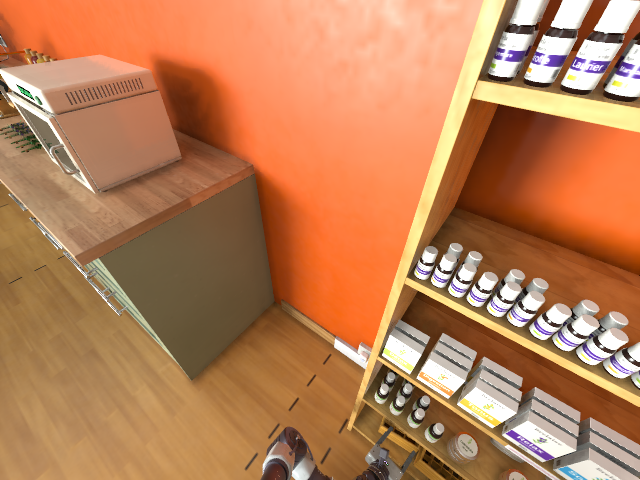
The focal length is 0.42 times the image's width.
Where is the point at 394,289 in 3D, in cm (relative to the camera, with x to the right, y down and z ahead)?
(14.3, 9.5, 54.2)

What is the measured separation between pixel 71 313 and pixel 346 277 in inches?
64.34

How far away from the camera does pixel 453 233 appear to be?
599 mm

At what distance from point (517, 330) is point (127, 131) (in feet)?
3.73

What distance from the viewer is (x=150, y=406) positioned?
1283 millimetres

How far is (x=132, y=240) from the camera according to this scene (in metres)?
0.83

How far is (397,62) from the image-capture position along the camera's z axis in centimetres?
58.9

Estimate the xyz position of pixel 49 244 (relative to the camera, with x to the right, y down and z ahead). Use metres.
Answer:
(-1.935, 0.032, 2.019)

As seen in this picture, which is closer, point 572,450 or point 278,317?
point 572,450

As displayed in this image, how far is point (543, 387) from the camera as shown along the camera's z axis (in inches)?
26.81

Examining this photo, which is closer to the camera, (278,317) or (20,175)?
(20,175)

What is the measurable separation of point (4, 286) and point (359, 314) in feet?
7.18

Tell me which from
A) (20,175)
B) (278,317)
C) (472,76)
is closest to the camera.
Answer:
(472,76)

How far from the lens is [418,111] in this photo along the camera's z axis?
24.27 inches

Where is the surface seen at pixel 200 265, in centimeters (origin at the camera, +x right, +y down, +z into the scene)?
(-46.1, 9.8, 108.7)

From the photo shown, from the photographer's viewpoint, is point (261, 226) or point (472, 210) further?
point (261, 226)

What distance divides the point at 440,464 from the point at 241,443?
79.4 centimetres

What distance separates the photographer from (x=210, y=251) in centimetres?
109.8

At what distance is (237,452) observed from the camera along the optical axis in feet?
3.83

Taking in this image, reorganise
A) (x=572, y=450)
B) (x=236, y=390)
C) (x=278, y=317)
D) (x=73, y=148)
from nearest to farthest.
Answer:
(x=572, y=450) → (x=73, y=148) → (x=236, y=390) → (x=278, y=317)

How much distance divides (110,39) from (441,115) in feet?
4.76

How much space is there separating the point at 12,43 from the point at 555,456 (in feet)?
11.85

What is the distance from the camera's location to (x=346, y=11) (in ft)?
1.95
